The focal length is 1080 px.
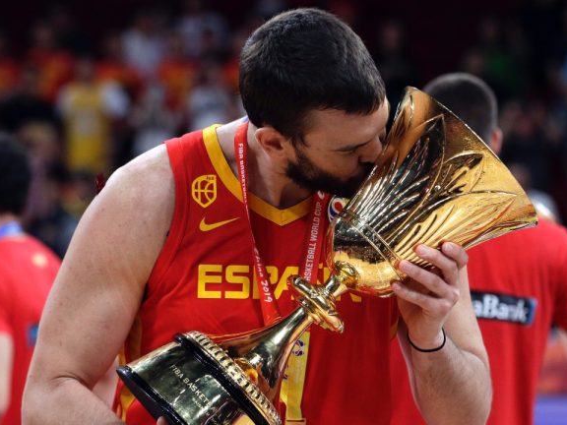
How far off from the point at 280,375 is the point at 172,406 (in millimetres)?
246

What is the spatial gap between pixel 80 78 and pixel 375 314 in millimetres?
10477

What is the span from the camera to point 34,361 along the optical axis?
7.67 ft

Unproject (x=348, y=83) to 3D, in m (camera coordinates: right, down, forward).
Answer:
(0.13, -0.27, 2.21)

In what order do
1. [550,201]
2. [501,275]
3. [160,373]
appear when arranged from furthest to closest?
1. [550,201]
2. [501,275]
3. [160,373]

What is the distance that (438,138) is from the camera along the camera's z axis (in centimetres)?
222

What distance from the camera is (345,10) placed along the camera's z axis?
13.4 meters

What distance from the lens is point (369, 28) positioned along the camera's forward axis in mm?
14069

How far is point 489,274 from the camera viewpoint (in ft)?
12.2

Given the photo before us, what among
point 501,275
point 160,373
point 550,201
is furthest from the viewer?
point 550,201

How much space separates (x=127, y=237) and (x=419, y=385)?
0.72m

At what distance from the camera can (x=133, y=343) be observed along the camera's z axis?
2496 mm

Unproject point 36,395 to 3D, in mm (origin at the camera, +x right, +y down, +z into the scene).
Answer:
(-526, 392, 2309)

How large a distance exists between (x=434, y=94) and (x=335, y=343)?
1634 mm

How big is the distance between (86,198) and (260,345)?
9.33 m

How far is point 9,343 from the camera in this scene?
14.0 ft

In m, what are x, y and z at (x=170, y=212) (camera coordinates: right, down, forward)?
(-0.25, 0.00, 2.40)

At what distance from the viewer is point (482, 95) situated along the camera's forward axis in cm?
378

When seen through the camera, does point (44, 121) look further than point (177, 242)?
Yes

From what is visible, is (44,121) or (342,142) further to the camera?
(44,121)

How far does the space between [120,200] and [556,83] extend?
37.0 ft

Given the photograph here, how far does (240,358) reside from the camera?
2.16 meters
